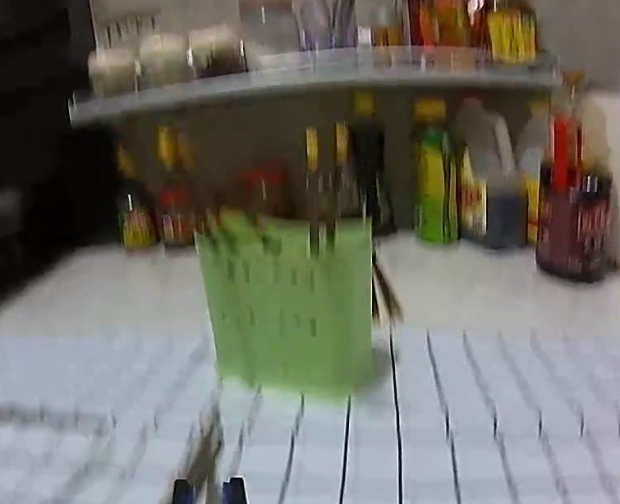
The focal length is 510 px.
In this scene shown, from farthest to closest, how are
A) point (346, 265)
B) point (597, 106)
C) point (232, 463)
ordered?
point (597, 106)
point (346, 265)
point (232, 463)

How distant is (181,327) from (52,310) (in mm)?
241

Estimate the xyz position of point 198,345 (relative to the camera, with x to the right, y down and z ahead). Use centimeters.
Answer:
(-11.9, 9.9, 52.5)

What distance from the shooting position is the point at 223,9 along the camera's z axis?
837mm

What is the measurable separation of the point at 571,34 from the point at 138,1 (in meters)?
0.787

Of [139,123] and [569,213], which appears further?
[139,123]

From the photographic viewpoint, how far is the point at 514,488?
29.6 cm

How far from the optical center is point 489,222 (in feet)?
2.592

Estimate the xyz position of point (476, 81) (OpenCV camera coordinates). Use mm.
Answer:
(262, -271, 725)

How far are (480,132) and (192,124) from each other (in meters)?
0.499

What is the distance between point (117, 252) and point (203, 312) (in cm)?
41.6

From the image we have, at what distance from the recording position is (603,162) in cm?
62.4

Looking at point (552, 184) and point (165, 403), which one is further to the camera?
point (552, 184)

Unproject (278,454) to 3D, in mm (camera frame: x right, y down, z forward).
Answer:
(-20, 145, 345)

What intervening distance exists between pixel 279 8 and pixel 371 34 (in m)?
0.147

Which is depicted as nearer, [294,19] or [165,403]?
[165,403]

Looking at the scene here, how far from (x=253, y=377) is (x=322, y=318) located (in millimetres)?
96

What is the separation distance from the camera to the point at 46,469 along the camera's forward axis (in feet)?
1.061

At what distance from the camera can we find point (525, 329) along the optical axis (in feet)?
1.747

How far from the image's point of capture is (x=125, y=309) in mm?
650

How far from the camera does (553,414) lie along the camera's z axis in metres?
0.373

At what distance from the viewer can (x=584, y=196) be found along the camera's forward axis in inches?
24.60

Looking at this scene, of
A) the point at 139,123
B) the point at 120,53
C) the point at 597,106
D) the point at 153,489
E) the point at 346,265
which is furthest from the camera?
the point at 139,123
